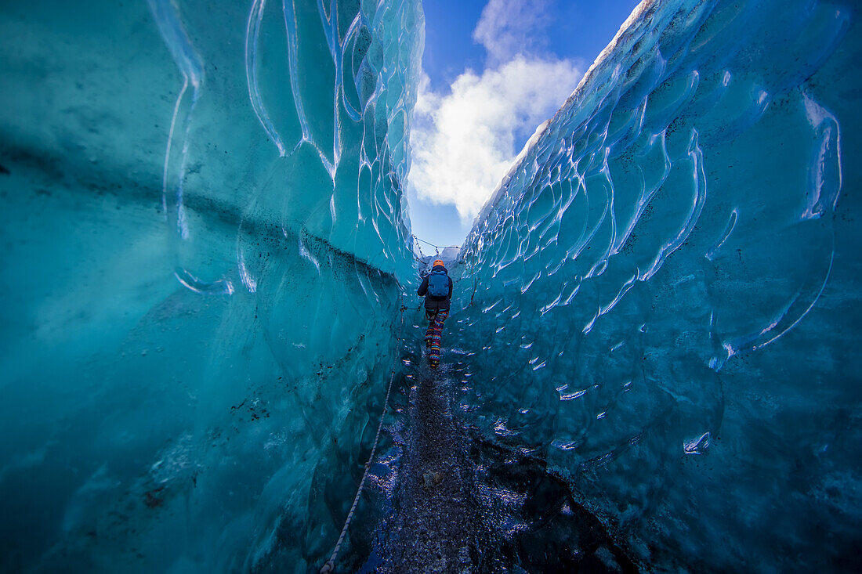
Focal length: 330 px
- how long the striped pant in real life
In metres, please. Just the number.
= 0.86
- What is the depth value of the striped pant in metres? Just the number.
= 4.91
